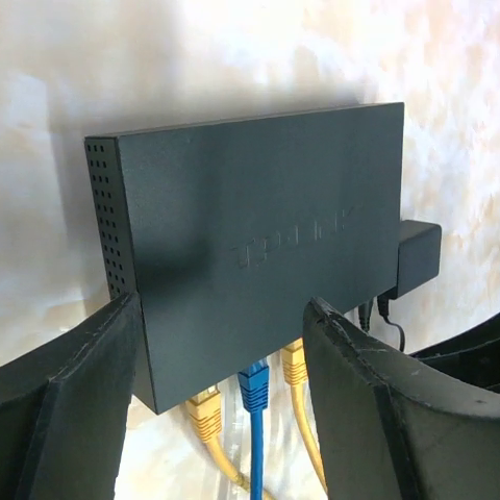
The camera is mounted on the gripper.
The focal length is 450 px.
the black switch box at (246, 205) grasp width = 9.6 cm
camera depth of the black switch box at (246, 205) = 16.8 cm
